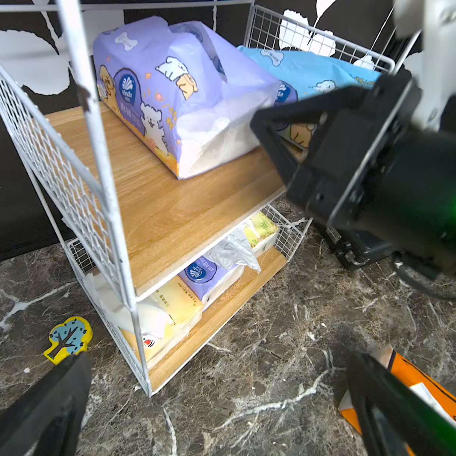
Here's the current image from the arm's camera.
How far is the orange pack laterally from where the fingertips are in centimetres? Right: 22.0 cm.
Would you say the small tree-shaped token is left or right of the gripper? Left.
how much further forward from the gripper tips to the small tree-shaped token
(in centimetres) 17.3 cm.
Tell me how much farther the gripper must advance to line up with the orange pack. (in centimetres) 13.9 cm.
